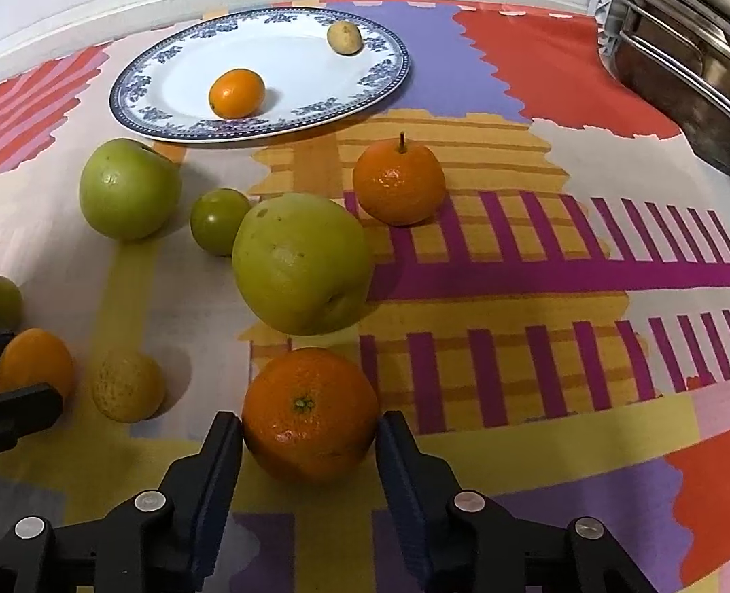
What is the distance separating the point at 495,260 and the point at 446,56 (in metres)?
0.211

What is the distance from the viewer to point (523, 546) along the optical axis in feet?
0.228

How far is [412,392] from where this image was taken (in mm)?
149

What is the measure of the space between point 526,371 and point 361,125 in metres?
0.166

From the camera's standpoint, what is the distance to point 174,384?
144 mm

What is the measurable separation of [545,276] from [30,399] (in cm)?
21.4

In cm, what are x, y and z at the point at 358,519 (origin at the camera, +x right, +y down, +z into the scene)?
(0.0, 7.2, 12.3)

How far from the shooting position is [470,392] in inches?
5.89

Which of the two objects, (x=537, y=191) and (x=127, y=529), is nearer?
(x=127, y=529)

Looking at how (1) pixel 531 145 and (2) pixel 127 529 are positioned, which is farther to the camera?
(1) pixel 531 145

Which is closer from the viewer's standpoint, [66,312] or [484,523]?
[484,523]

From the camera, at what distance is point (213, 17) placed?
12.55 inches

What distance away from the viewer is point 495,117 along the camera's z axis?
0.249 meters

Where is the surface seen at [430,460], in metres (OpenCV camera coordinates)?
(0.017, 0.039, 0.095)

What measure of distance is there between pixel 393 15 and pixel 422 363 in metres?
0.328

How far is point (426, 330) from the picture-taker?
163 mm

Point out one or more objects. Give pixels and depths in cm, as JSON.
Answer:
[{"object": "mandarin", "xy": [310, 411], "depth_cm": 10.9}]

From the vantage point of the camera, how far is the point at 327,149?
0.722ft
